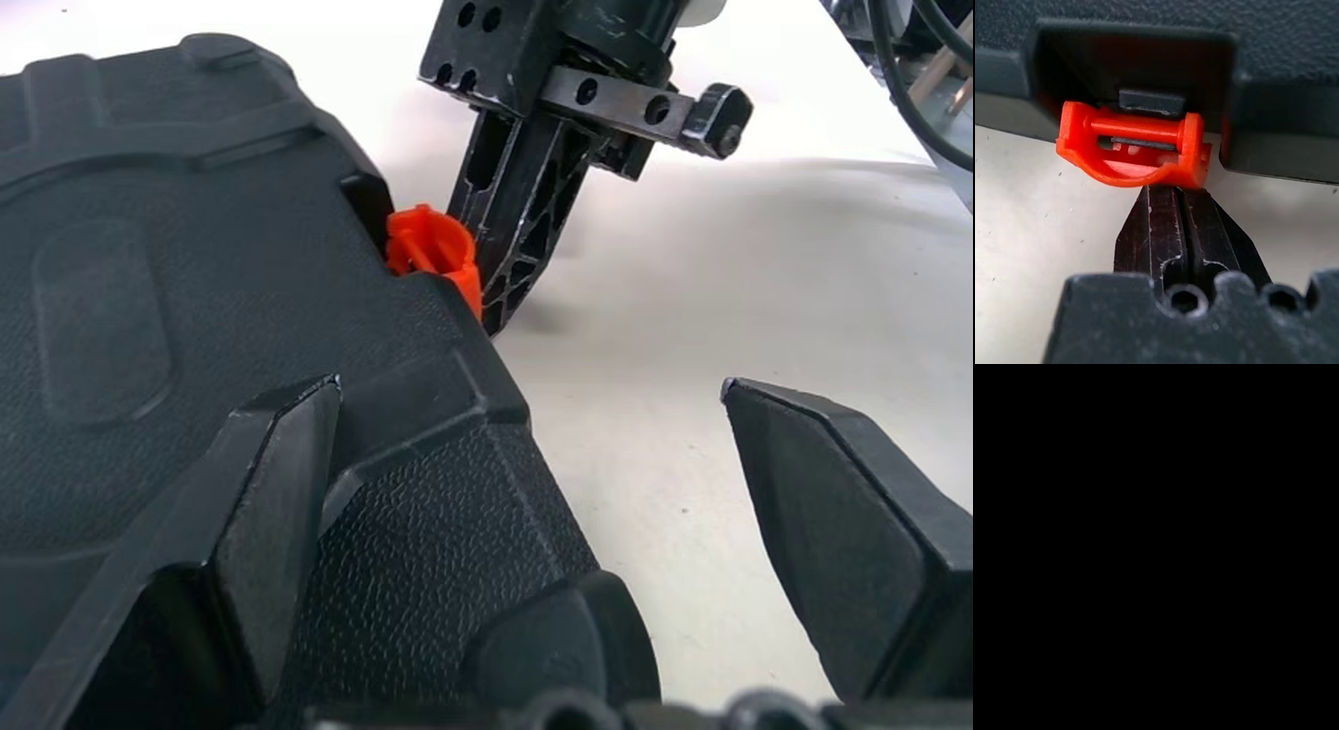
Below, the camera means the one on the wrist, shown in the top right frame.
<question>How far does the camera sit from the spot at x=1056, y=126?</question>
<answer>approximately 8 cm</answer>
<question>How far does the camera sit from the orange latch at x=1133, y=146?</question>
<answer>approximately 8 cm</answer>
<question>How far does the camera sit from the spot at x=1310, y=336?</question>
<answer>approximately 5 cm</answer>
<question>How far does the camera sit from the spot at x=1154, y=241?</question>
<answer>approximately 7 cm</answer>
<question>How far does the camera sit from the spot at x=1064, y=139?</question>
<answer>approximately 7 cm</answer>
<question>How far does the camera sit from the spot at x=1090, y=164?</question>
<answer>approximately 7 cm</answer>
